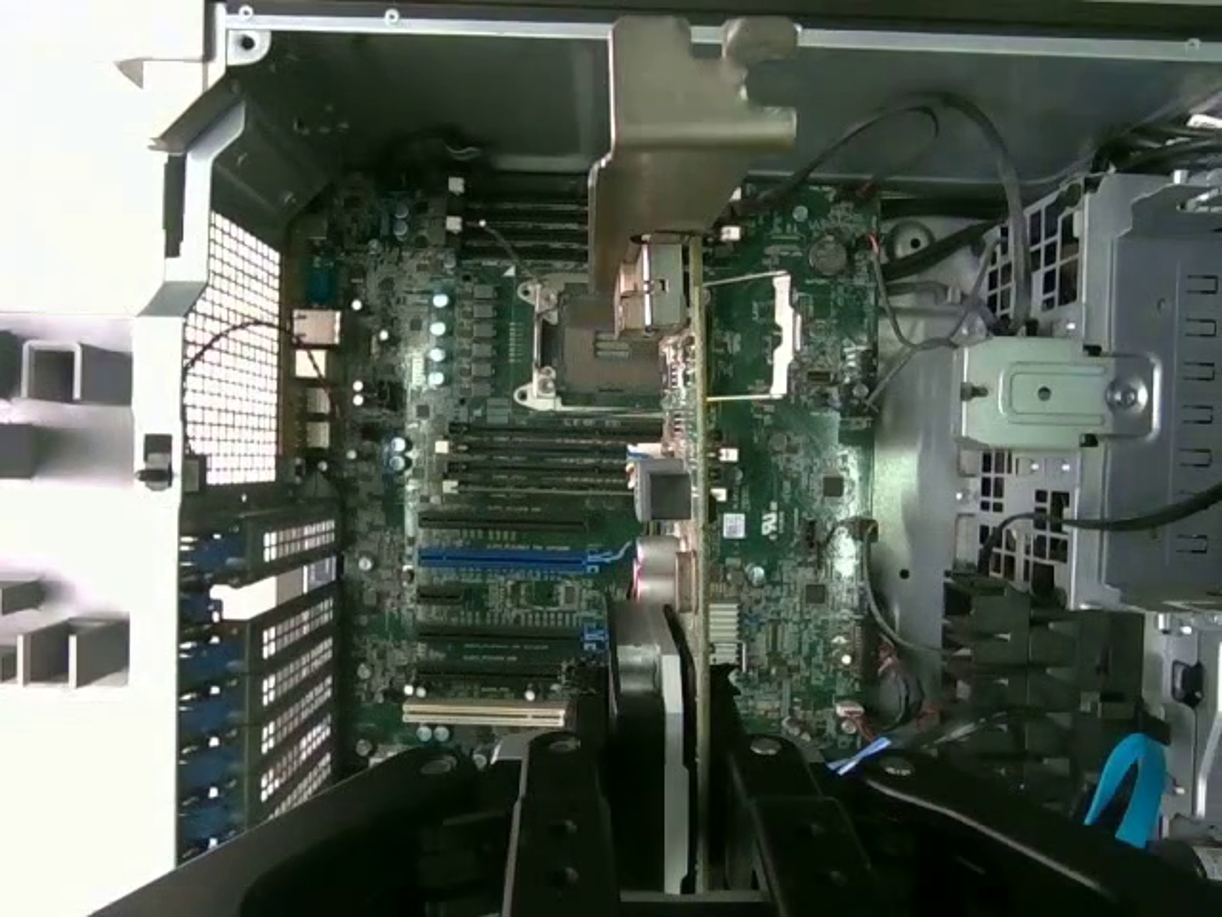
The silver bracket @ (1033, 392) — real length?
[A] 149 mm
[B] 251 mm
[C] 89 mm
[D] 421 mm
Answer:
C
What width must the gripper clear to close on the silver bracket @ (1033, 392)?
[A] 135 mm
[B] 49 mm
[C] 81 mm
[D] 224 mm
Answer:
B
Find the depth of the silver bracket @ (1033, 392).
[A] 971 mm
[B] 189 mm
[C] 563 mm
[D] 327 mm
Answer:
D
